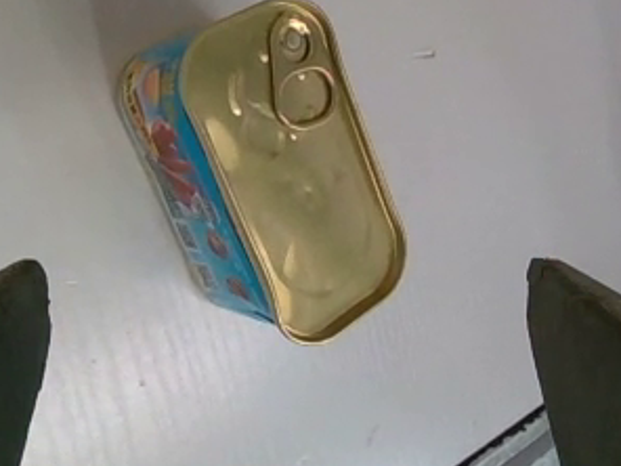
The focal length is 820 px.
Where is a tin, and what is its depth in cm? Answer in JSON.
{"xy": [242, 120], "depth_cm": 23.1}
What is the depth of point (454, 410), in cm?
35.6
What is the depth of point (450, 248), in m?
0.351
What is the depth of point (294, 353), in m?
0.304
